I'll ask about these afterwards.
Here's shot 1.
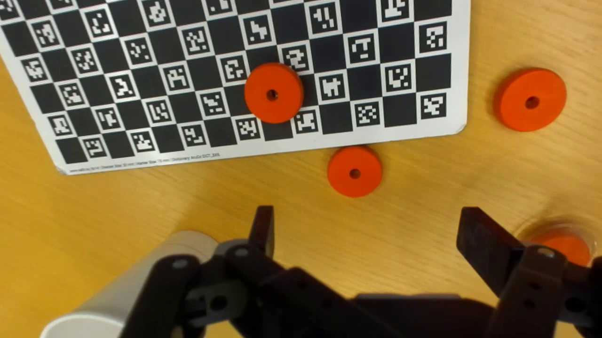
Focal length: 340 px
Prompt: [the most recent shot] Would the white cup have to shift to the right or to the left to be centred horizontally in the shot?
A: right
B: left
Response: A

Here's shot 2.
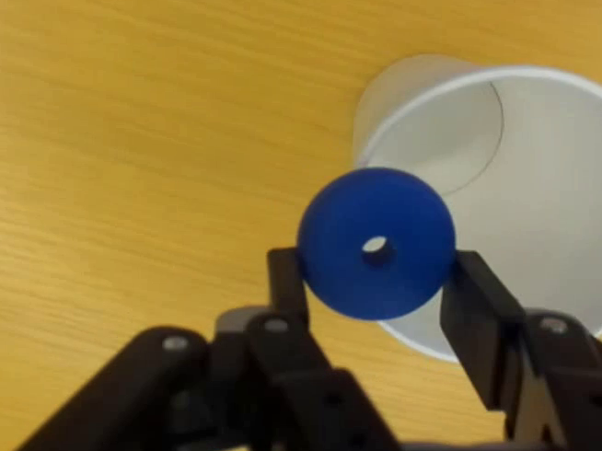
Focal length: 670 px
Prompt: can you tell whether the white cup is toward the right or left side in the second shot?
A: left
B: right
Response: B

